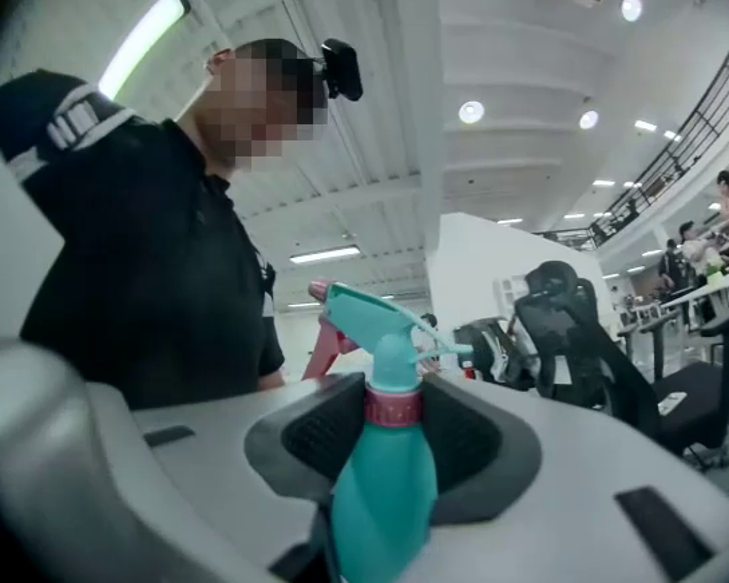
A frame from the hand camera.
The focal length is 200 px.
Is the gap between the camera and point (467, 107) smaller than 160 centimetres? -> no
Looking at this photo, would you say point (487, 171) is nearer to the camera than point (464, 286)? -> no
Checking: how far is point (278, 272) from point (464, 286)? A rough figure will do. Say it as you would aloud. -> four hundred two centimetres
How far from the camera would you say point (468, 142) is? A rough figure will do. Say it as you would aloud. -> three hundred seventy-eight centimetres
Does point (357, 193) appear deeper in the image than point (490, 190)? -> no
